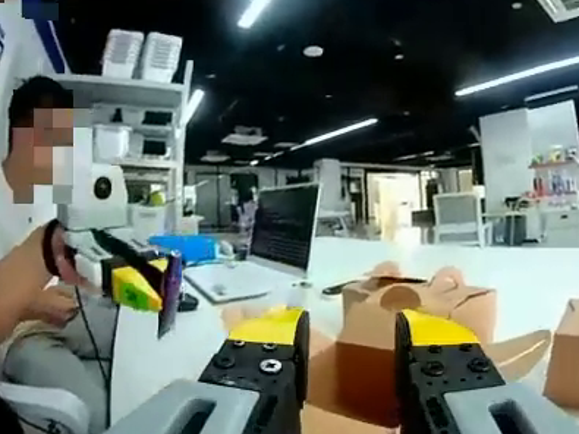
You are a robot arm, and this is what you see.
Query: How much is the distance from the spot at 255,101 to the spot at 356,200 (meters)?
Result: roughly 2.39 m
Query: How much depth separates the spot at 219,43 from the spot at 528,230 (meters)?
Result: roughly 0.57 m
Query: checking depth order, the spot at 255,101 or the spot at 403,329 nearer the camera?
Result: the spot at 403,329
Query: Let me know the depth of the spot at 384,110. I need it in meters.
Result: roughly 4.63 m
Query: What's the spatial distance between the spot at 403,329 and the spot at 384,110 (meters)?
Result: roughly 5.09 m
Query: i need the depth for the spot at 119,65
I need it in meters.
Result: roughly 1.84 m
